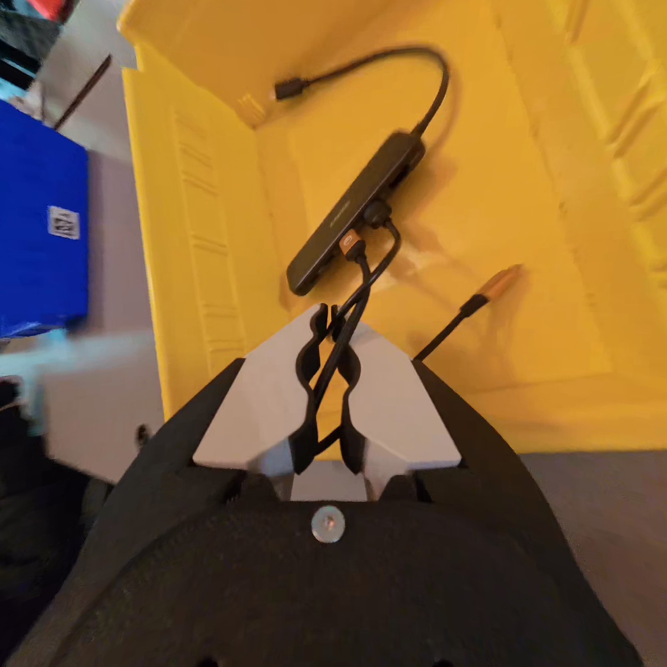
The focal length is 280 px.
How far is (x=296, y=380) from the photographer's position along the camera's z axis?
86 mm

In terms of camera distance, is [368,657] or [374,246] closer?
[368,657]

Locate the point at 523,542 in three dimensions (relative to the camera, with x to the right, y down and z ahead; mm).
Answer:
(35, 38, 51)

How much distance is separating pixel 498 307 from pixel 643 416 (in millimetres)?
76

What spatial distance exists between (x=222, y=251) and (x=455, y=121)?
0.169 m

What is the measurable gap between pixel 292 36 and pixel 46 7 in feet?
13.299

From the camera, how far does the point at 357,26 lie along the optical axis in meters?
0.197

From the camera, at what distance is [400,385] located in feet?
0.280

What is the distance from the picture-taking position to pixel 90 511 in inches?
18.42

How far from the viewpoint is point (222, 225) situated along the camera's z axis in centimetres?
20.1

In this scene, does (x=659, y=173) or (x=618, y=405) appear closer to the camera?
(x=659, y=173)

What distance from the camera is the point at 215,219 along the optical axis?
0.198 m

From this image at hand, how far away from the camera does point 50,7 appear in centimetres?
233.1

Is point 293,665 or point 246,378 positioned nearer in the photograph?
point 293,665

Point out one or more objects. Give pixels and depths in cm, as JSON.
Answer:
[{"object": "orange-collared connector", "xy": [351, 245], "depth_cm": 17.1}, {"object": "black plug", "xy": [377, 214], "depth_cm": 16.7}, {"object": "blue bin", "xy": [39, 223], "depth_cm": 37.7}, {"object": "yellow bin", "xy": [187, 252], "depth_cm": 17.4}, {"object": "slim black USB hub", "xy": [355, 213], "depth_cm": 17.3}]

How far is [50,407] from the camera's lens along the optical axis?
492 mm

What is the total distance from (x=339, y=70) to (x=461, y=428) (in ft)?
0.839

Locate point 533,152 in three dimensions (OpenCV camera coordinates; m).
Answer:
(0.107, -0.097, 0.149)
